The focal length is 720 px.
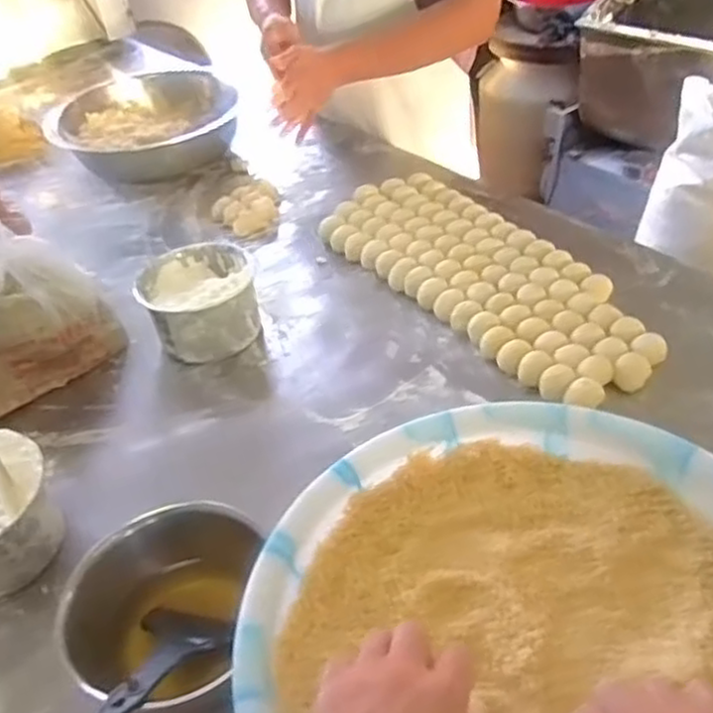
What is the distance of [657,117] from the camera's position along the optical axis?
2.02 m

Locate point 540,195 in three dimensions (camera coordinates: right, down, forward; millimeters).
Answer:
(631, -548, 2463)

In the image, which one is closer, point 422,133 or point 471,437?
point 471,437

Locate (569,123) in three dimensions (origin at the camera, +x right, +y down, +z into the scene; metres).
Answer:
(0.663, -0.724, 2.244)

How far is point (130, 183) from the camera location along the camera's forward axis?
4.238 ft

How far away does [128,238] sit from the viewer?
116.3 cm

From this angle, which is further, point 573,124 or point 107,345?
point 573,124

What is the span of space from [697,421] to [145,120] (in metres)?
1.11

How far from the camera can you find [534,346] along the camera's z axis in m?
0.85

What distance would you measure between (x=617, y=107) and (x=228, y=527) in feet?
6.23

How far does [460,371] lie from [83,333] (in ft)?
1.50

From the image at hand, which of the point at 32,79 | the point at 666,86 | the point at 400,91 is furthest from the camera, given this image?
the point at 666,86

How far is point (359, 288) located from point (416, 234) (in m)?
0.12

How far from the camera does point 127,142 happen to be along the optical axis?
1.30 meters

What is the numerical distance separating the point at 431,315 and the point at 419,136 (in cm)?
54.8

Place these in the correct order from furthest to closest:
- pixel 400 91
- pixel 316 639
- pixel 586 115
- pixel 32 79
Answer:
pixel 586 115 → pixel 32 79 → pixel 400 91 → pixel 316 639

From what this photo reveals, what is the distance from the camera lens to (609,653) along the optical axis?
0.50 metres

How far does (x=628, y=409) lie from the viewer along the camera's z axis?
2.594 ft

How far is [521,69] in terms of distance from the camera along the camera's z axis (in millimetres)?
2339

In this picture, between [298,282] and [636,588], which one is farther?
[298,282]

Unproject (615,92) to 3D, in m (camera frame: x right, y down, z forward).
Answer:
(0.737, -0.751, 2.055)

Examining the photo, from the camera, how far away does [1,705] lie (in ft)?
2.01

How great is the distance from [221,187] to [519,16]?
1450 mm
